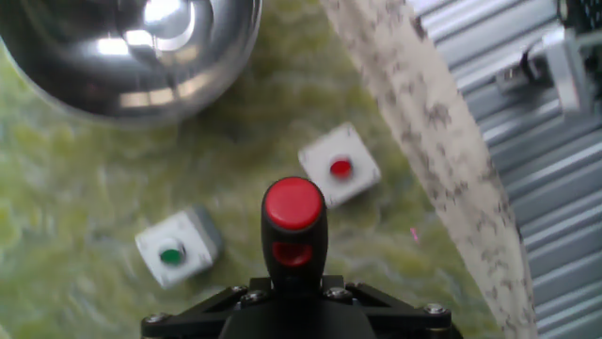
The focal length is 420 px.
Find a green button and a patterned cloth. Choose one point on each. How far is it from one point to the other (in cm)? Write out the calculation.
Green button: pixel (172, 255), depth: about 50.4 cm
Patterned cloth: pixel (400, 64), depth: about 53.4 cm
Difference across the image: about 36.1 cm
Depth difference = 53.4 - 50.4 = 3.0 cm
Straight-line distance = sqrt(difference across the image^2 + depth difference^2) = sqrt(36.1^2 + 3.0^2) = 36.2 cm
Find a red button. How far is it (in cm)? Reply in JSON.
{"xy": [341, 169], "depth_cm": 47.9}
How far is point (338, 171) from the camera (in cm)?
48.0
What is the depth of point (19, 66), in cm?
44.2
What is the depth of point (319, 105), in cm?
56.6
